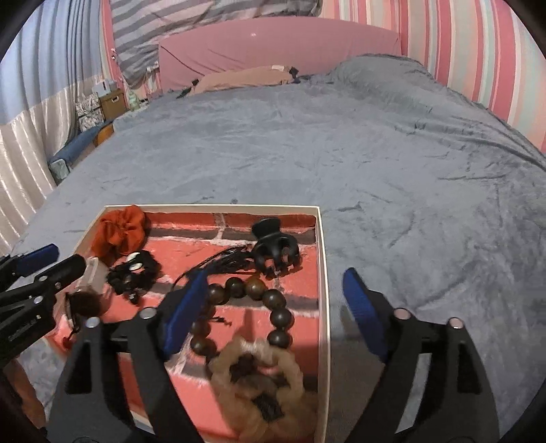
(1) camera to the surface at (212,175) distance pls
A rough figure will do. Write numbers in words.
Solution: three hundred fifty-eight millimetres
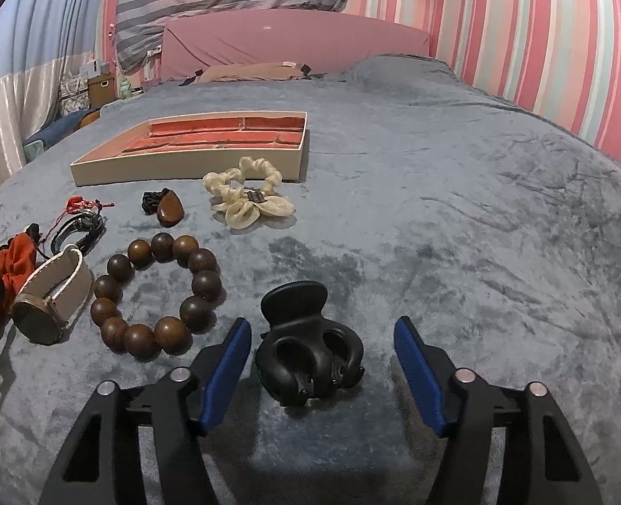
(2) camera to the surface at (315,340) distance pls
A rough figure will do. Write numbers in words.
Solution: one hundred seven millimetres
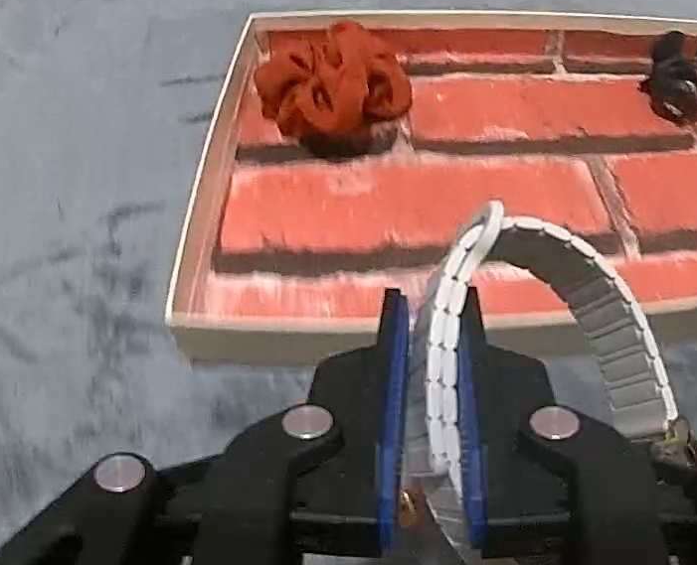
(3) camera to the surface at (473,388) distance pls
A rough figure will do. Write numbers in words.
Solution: ninety millimetres
